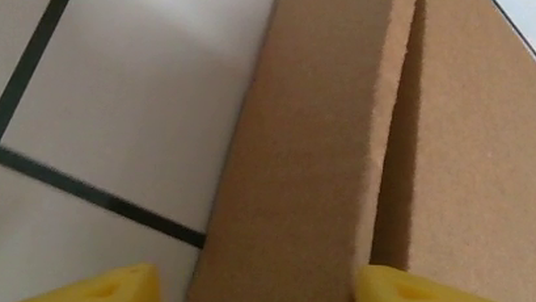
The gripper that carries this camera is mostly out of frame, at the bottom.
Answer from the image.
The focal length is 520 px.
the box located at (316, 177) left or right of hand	right
